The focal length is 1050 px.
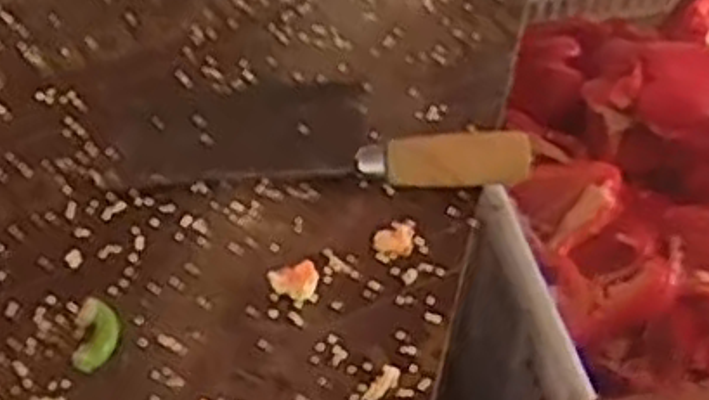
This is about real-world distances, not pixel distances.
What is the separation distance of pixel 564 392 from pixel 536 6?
48.7 cm

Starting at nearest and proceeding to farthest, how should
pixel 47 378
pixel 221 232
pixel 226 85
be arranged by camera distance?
pixel 47 378 → pixel 221 232 → pixel 226 85

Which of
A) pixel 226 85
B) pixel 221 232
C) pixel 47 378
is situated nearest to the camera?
pixel 47 378

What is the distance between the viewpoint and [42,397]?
53.4 cm

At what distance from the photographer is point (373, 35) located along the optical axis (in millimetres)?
715

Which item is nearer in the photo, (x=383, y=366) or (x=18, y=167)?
(x=383, y=366)

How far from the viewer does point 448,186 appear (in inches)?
24.37

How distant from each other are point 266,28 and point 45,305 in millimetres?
247

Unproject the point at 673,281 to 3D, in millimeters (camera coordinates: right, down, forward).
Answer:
(221, 56, 708)

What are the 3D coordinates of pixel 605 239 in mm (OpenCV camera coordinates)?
(178, 28, 729)

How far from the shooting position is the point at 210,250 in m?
0.59

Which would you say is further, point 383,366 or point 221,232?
point 221,232

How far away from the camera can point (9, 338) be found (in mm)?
557

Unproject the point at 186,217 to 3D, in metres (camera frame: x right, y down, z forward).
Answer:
(-0.094, 0.010, 0.607)

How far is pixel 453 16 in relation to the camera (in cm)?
73.0

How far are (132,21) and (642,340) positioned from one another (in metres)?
0.40

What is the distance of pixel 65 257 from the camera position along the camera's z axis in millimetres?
587

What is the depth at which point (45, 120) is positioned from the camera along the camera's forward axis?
65.5 cm

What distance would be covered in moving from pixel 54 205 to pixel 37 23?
15.5 cm

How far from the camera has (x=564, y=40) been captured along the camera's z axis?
2.895 ft

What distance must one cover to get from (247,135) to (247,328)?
13.3 cm

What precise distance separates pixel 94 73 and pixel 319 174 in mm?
165

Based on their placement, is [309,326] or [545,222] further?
[545,222]
